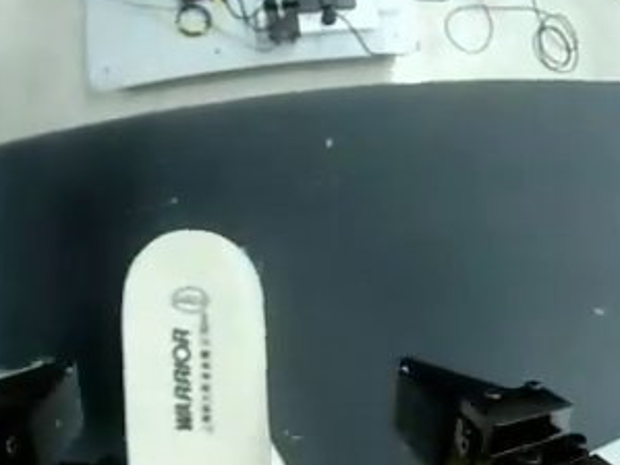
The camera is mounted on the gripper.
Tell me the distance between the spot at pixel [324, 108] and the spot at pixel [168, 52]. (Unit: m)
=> Estimated: 0.760 meters.
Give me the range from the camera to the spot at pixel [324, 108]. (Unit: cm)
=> Maybe 31.6 centimeters.
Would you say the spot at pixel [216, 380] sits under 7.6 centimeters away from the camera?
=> No.
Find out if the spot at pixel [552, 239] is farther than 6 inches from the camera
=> Yes.
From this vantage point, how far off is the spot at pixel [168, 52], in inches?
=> It's about 36.2 inches away.
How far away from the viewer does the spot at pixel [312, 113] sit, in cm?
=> About 31.6 centimeters.
